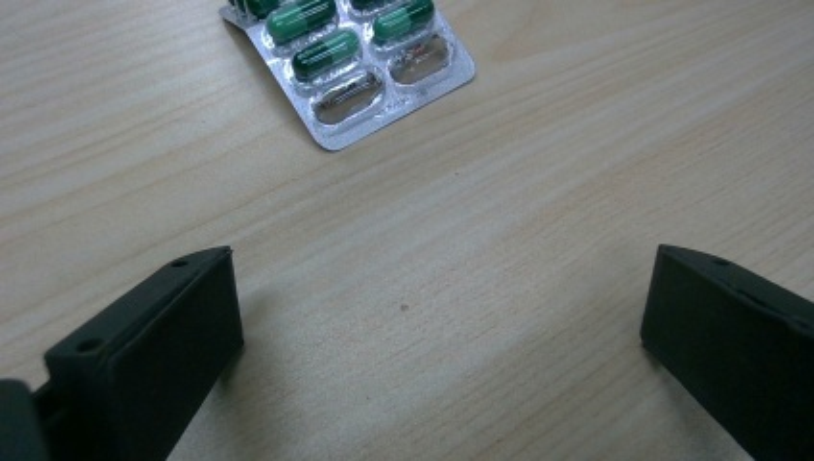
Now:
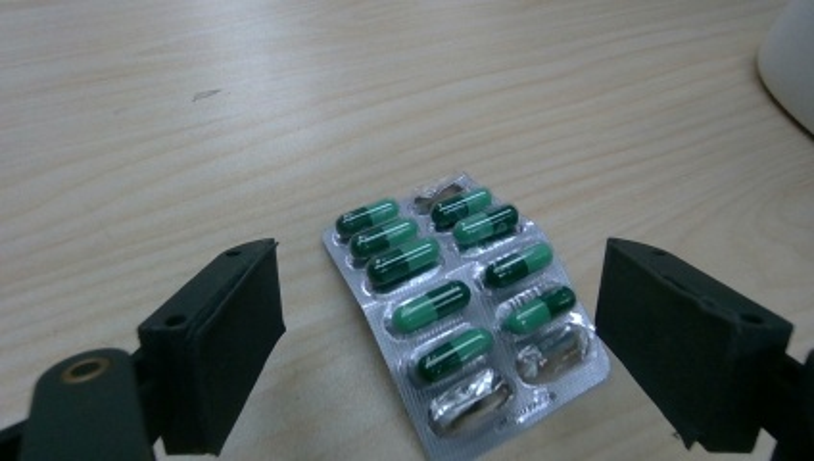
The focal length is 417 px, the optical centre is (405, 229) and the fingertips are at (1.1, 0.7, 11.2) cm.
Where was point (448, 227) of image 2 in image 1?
out of view
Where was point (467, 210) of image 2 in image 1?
out of view
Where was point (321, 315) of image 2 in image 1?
[222, 67]
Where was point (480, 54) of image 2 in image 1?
out of view
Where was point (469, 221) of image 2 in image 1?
out of view
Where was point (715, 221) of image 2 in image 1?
out of view
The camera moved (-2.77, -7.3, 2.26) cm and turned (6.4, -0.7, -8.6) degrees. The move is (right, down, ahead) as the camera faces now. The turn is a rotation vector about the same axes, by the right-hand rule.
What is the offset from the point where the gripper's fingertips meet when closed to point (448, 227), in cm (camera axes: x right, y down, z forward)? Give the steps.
Same point in image 1: out of view, so can't triangulate
Estimated depth ≈ 13.1 cm
Right of the camera = (x − centre x) × depth ÷ focal length = (448 − 405) × 13.1 ÷ 417 = 1.4 cm
Down from the camera = (y − centre y) × depth ÷ focal length = (227 − 229) × 13.1 ÷ 417 = -0.1 cm
Offset = (right, down, depth) − fingertips = (1.4, -0.1, 13.1) − (1.1, 0.7, 11.2) = (0.3, -0.8, 1.9) cm
Would closing now pinch that exact spot? no
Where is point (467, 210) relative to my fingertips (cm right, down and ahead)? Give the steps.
Same point in image 1: out of view, so can't triangulate
Estimated depth ≈ 13.2 cm
Right of the camera = (x − centre x) × depth ÷ focal length = (467 − 405) × 13.2 ÷ 417 = 2.0 cm
Down from the camera = (y − centre y) × depth ÷ focal length = (210 − 229) × 13.2 ÷ 417 = -0.6 cm
Offset = (right, down, depth) − fingertips = (2.0, -0.6, 13.2) − (1.1, 0.7, 11.2) = (0.9, -1.3, 2.0) cm
Would closing now pinch that exact spot? no
